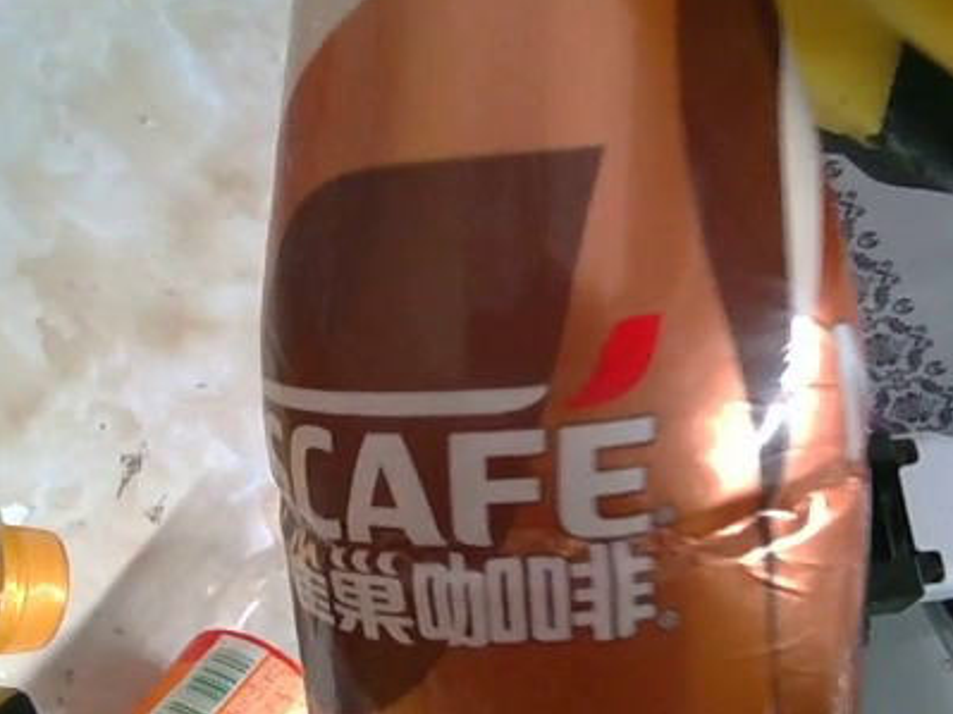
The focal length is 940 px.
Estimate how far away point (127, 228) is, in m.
0.317
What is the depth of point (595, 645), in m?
0.072
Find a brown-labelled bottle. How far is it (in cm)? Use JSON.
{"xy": [564, 366], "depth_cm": 6.8}
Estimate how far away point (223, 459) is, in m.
0.320
